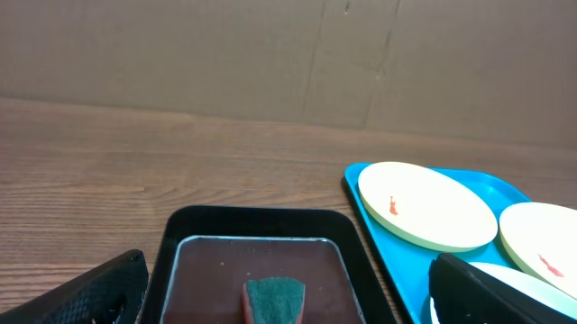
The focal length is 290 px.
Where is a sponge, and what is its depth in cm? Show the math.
Position in the image: (273, 295)
Endpoints: (242, 300), (303, 300)
Apparent size = 303 − 242 = 61 px
Actual size ≈ 4.9 cm
Depth = focal length × actual size ÷ apparent size = 290 × 4.9 ÷ 61 = 23.3 cm
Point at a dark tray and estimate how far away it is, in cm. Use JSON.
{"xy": [301, 241], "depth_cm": 32.9}
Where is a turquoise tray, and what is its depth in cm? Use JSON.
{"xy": [406, 257], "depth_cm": 33.4}
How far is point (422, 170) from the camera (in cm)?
48.0
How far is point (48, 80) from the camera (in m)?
0.508
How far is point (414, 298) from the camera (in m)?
0.288
